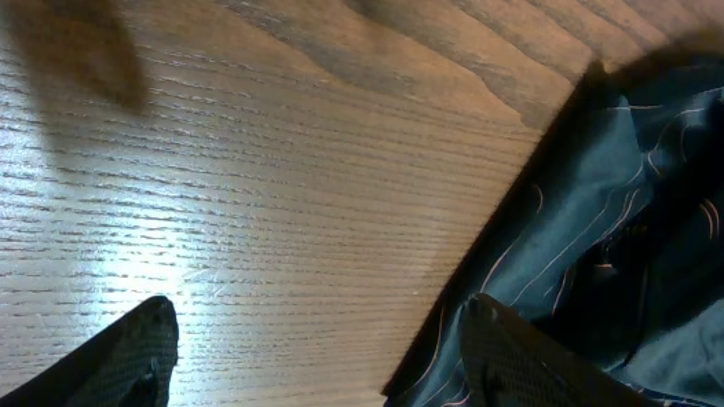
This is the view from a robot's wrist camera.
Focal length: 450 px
the fabric at (642, 179) sideways distance from gripper (cm; positive means right): +14.2
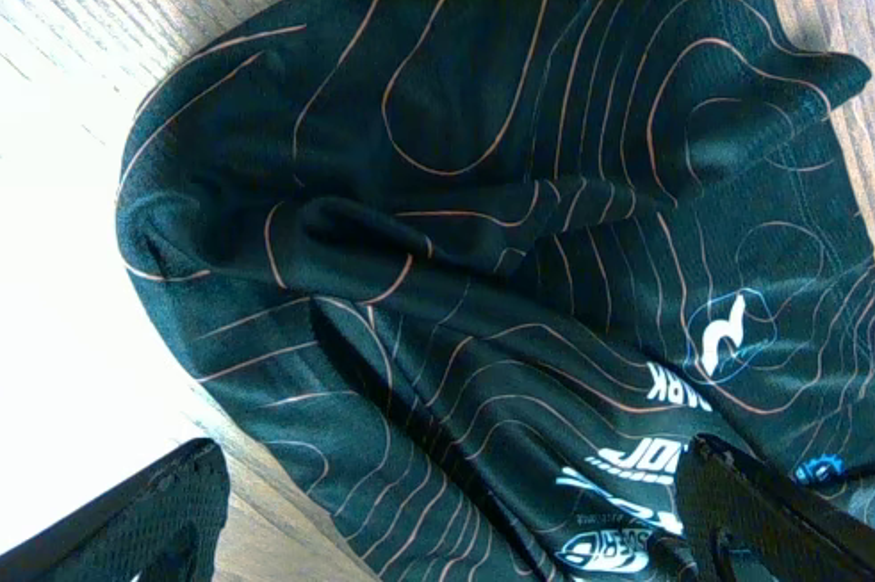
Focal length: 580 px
the fabric at (498, 250) sideways distance from gripper (cm; use signs: + is right): +1.4
